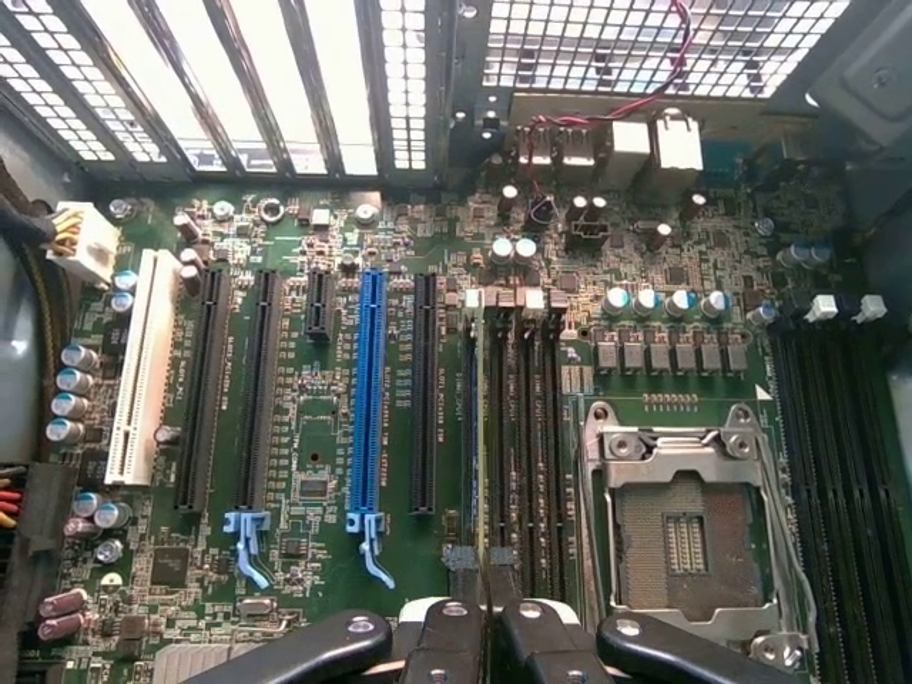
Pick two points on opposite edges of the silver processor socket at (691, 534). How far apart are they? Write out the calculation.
True size ≈ 7.8 cm
Opposite edges: (580, 533), (789, 536)
Apparent size = sqrt((789 - 580)^2 + (536 - 533)^2) = 209 px
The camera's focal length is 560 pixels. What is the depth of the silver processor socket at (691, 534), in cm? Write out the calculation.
Distance = focal length * true size / apparent size = 560 * 7.8 / 209 = 20.9 cm
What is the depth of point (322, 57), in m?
0.172
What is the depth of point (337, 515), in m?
0.202
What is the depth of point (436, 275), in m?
0.221
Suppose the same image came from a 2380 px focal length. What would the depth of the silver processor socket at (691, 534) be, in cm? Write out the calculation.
Distance = focal length * true size / apparent size = 2380 * 7.8 / 209 = 88.8 cm
